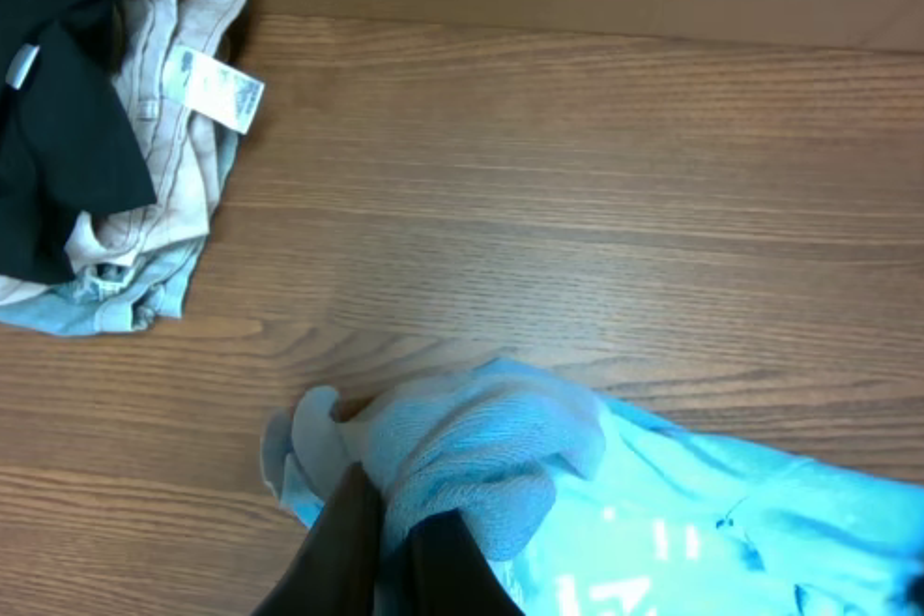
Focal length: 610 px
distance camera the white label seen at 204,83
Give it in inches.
Approximately 16.0 in.
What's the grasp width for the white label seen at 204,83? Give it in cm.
That'd be about 3.5 cm.
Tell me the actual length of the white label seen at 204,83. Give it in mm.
Looks like 66 mm.
